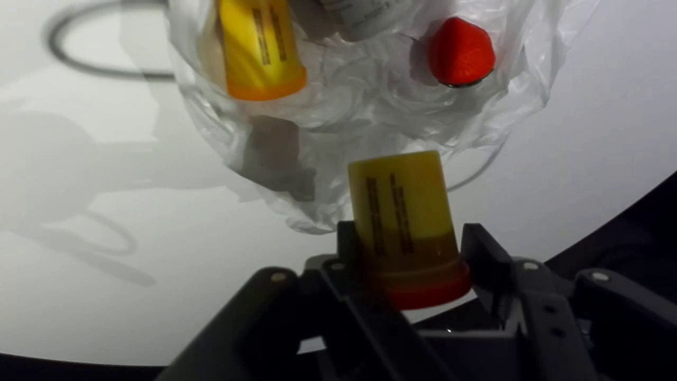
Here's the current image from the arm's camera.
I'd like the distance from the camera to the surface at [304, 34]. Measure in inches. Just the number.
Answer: 9.7
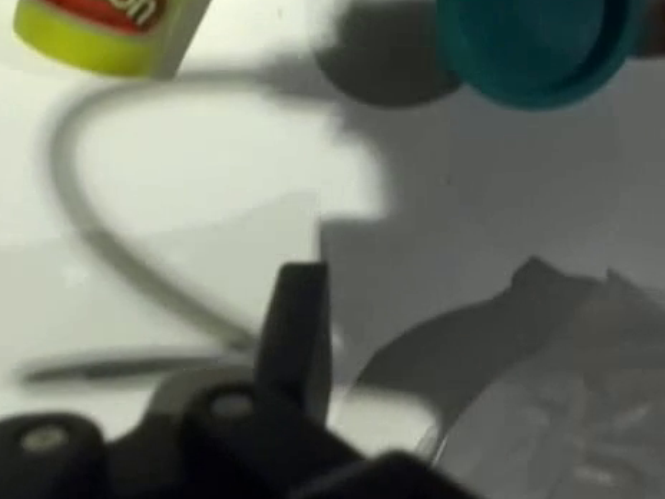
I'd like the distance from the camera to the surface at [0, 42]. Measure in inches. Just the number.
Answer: 11.8
